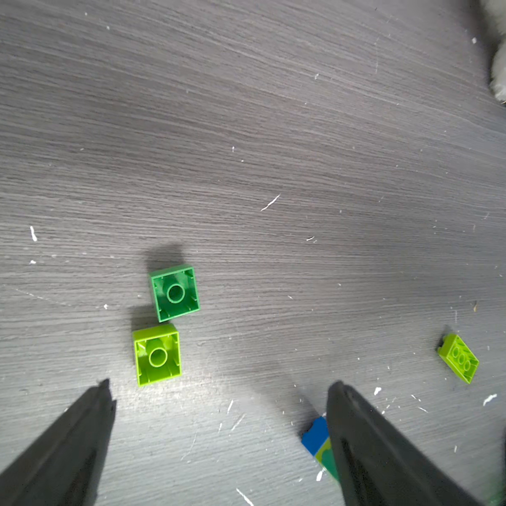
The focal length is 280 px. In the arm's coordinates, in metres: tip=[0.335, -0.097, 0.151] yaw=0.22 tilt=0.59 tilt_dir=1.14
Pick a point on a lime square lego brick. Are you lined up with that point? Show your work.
Lime square lego brick: pixel (157, 357)
Going straight down, the gripper lands at: (148, 311)
Gap right in the picture ≈ 0.004 m
Gap up in the picture ≈ -0.029 m
Picture right, in the arm's axes = (cos(yaw), sin(yaw)) = (cos(0.22), sin(0.22)) = (0.976, 0.218)
Picture up, in the arm's axes = (-sin(yaw), cos(yaw)) = (-0.218, 0.976)
Move = gap right * picture right + gap up * picture up = 0.004 * (0.976, 0.218) + (-0.029) * (-0.218, 0.976) = (0.010, -0.027) m
Goal = tip + move = (0.335, -0.097) + (0.010, -0.027) = (0.345, -0.124) m
Length of the move = sqrt(0.010^2 + (-0.027)^2) = 0.029 m
Lined up (within 0.02 m)? 0.029 >= 0.02, so no
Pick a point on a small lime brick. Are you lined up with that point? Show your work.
Small lime brick: pixel (456, 353)
Going straight down, the gripper lands at: (148, 311)
Gap right in the picture ≈ 0.375 m
Gap up in the picture ≈ -0.083 m
Picture right, in the arm's axes = (cos(yaw), sin(yaw)) = (cos(0.22), sin(0.22)) = (0.976, 0.218)
Picture up, in the arm's axes = (-sin(yaw), cos(yaw)) = (-0.218, 0.976)
Move = gap right * picture right + gap up * picture up = 0.375 * (0.976, 0.218) + (-0.083) * (-0.218, 0.976) = (0.384, 0.001) m
Goal = tip + move = (0.335, -0.097) + (0.384, 0.001) = (0.719, -0.096) m
Length of the move = sqrt(0.384^2 + 0.001^2) = 0.384 m
Lined up (within 0.02 m)? 0.384 >= 0.02, so no
